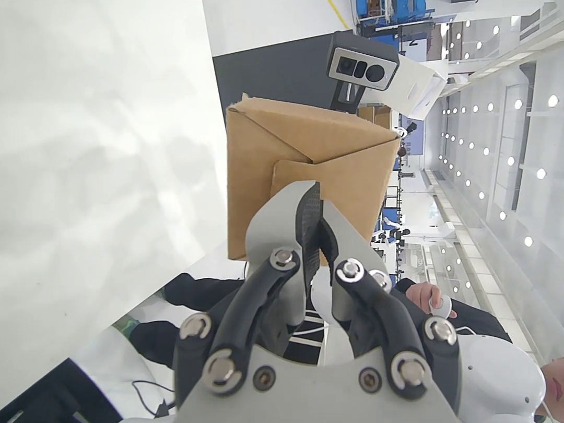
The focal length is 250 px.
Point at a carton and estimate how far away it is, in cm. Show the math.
Pixel: (305, 139)
Opposite edges: (227, 178), (389, 178)
Size in the image = 389 - 227 = 162 px
Real size: about 8.4 cm
Depth = focal length * real size / size in the image = 250 * 8.4 / 162 = 13.0 cm
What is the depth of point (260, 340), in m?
0.074
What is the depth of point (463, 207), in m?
6.762
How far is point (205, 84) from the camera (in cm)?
52.6
